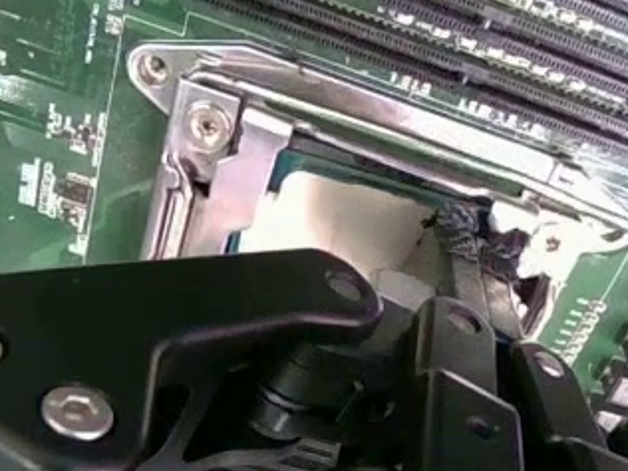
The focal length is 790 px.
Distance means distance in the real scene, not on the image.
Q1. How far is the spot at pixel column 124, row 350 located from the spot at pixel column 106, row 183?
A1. Straight line: 8.7 centimetres.

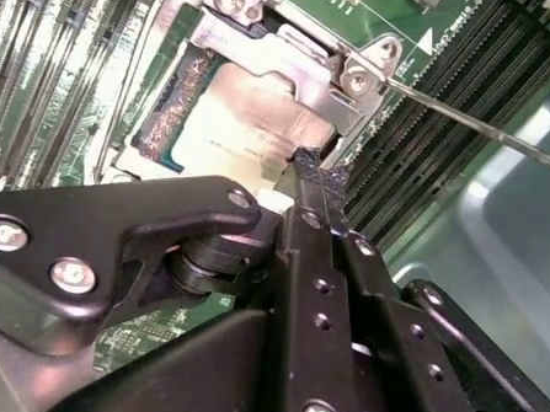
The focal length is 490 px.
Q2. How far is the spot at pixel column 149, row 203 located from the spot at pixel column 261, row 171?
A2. Straight line: 7.4 centimetres.

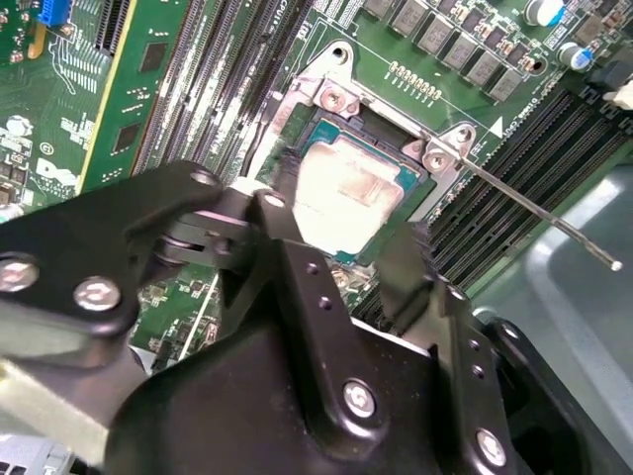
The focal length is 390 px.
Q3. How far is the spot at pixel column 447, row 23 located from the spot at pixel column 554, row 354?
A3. Straight line: 12.7 centimetres.

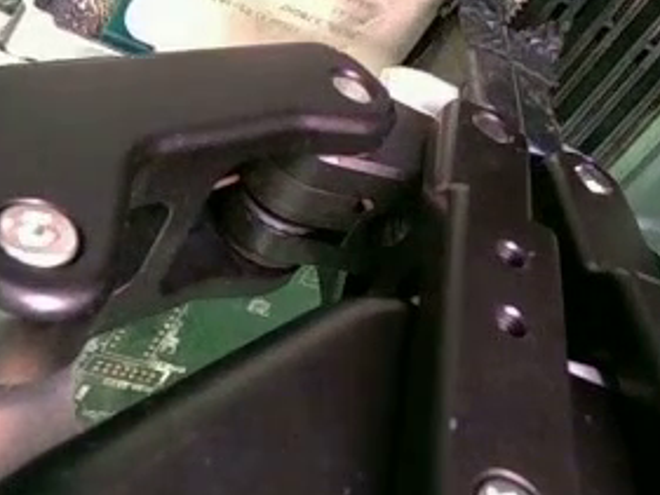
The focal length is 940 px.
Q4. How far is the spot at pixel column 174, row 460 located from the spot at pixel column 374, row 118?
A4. Straight line: 5.3 centimetres.

